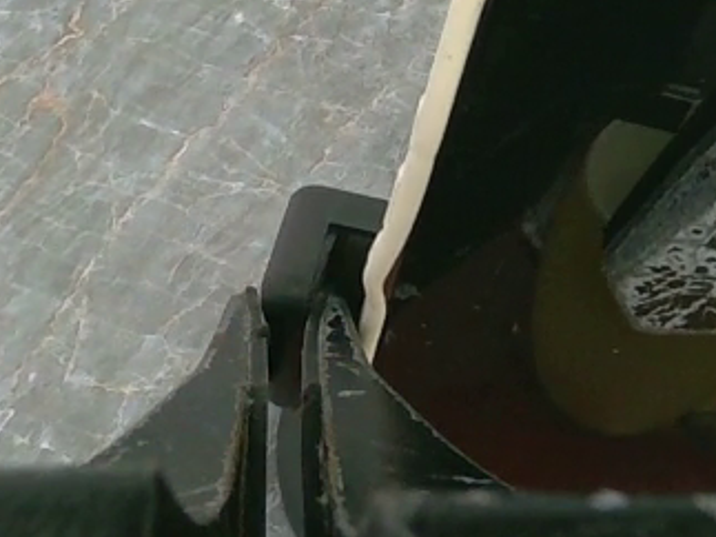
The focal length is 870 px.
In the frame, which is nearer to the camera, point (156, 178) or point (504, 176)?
point (504, 176)

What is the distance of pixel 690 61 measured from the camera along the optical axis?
0.09m

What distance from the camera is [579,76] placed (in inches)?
3.55

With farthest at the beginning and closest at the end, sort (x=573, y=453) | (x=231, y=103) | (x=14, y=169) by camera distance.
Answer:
(x=231, y=103), (x=14, y=169), (x=573, y=453)

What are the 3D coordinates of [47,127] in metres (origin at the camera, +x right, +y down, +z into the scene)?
(-0.141, -0.064, 0.383)

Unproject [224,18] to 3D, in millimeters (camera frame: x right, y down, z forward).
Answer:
(-67, -126, 428)

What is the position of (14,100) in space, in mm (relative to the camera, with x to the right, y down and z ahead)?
(-160, -78, 389)

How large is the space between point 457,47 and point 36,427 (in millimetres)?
268

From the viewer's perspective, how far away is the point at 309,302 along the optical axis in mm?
134

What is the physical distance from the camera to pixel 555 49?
8.8 centimetres

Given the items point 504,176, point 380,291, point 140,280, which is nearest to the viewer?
point 504,176

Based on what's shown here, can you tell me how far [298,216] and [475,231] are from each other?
35 mm

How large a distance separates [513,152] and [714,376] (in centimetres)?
5.2

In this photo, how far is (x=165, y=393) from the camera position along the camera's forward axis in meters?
0.32

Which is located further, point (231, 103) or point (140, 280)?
point (231, 103)

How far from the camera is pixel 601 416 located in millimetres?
143

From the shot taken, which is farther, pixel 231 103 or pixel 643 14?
pixel 231 103

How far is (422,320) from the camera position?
13.0 centimetres

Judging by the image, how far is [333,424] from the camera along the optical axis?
0.09 m

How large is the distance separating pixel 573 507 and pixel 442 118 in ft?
0.23

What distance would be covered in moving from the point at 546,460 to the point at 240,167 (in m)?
0.25

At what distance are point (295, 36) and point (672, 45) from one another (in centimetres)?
35.9

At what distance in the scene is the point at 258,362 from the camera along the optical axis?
0.371ft
